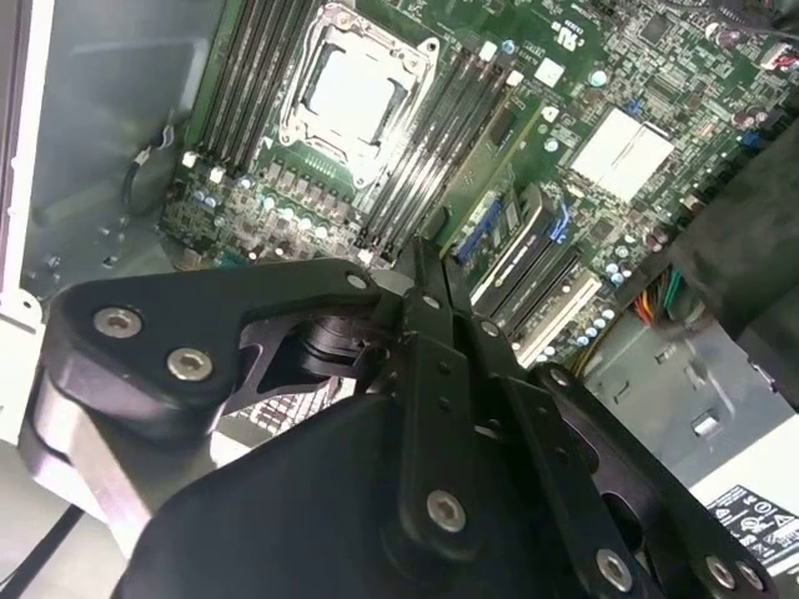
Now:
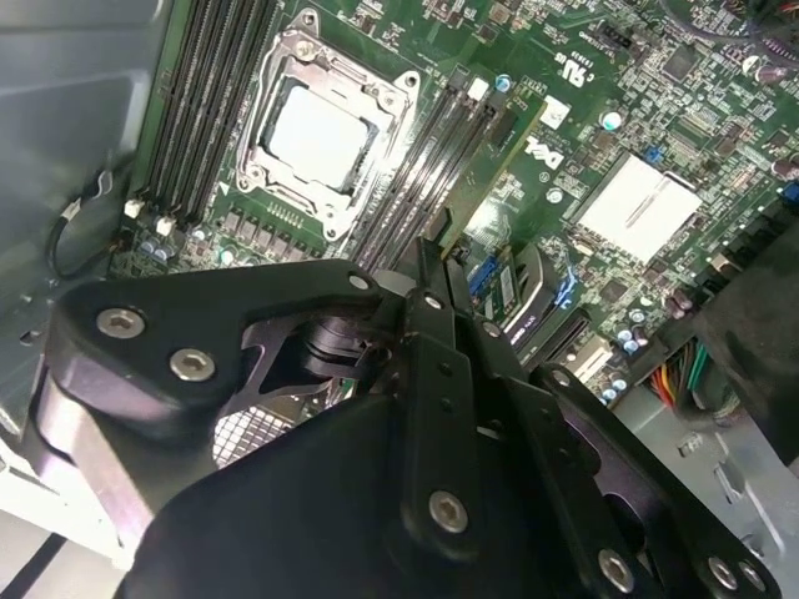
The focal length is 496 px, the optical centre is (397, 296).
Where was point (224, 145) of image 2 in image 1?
[270, 104]
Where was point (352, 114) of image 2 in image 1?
[382, 74]
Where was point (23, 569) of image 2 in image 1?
[39, 544]
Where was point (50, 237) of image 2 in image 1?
[126, 178]
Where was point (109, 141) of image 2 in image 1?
[171, 100]
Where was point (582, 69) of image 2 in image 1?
[574, 35]
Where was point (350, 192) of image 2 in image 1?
[378, 144]
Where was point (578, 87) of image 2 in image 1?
[571, 51]
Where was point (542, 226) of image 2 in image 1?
[541, 172]
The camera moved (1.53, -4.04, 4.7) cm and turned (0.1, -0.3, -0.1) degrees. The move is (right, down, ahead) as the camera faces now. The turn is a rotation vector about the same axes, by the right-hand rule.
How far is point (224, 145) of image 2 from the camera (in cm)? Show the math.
In image 1: (270, 104)
Lens distortion: small
Corrected for the turn = (270, 104) rotated by (-0.1, 0.3, 0.1) degrees = (273, 105)
Disparity in x = 273 - 224 = 49 px
Pixels from centre = 273 - 397 = -124 px
Depth = (focal length · move right - pixels from centre · move ahead) / disparity = (496 · 1.53 - (-124) · 4.7) / 49 = (758.88 - (-582.8)) / 49 = 1341.68 / 49 = 27.4 cm
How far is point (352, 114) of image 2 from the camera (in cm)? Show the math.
In image 1: (382, 74)
Lens distortion: small
Corrected for the turn = (382, 74) rotated by (-0.1, 0.3, 0.1) degrees = (385, 75)
Disparity in y = 75 - 114 = -39 px
Pixels from centre = 75 - 296 = -221 px
Depth = (focal length · move down - pixels from centre · move ahead) / disparity = (496 · (-4.04) - (-221) · 4.7) / (-39) = (-2003.84 - (-1038.7)) / (-39) = -965.14 / (-39) = 24.7 cm
